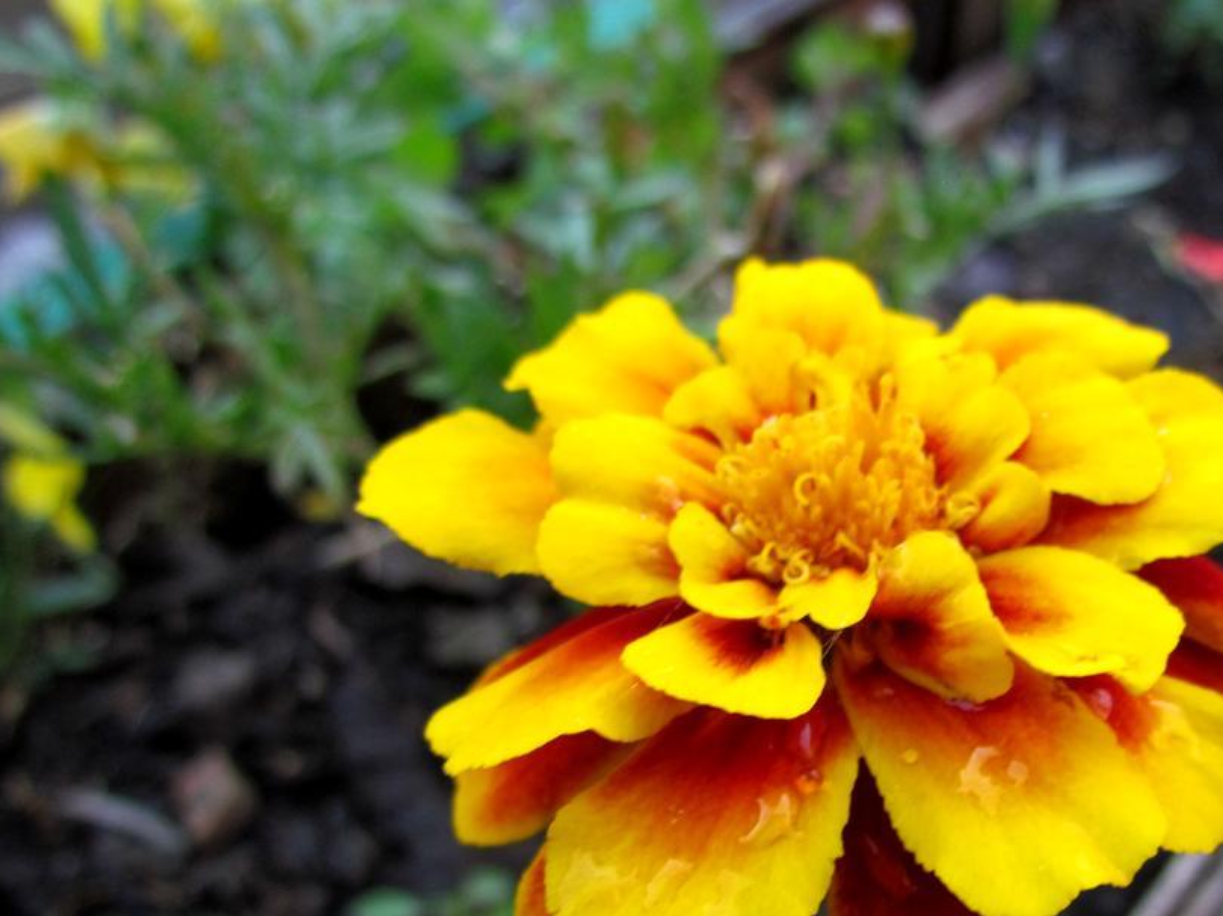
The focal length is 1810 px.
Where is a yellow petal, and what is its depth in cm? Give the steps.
Position in the image: (1006, 789)
Endpoints: (835, 681), (1143, 859)
Size in the image = sqrt((1143 - 835)^2 + (859 - 681)^2) = 356 px
Real size ≈ 1.9 cm
Distance from the camera = focal length * real size / size in the image = 1810 * 1.9 / 356 = 9.7 cm
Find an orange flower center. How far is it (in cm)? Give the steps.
Position in the image: (834, 486)
Endpoints: (720, 515), (933, 461)
Size in the image = sqrt((933 - 720)^2 + (515 - 461)^2) = 220 px
Real size ≈ 1.3 cm
Distance from the camera = focal length * real size / size in the image = 1810 * 1.3 / 220 = 10.7 cm
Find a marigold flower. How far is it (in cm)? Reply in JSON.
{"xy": [846, 652], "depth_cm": 10.3}
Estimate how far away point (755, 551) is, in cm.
10.5
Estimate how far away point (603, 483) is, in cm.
10.0
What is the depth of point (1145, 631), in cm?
9.4
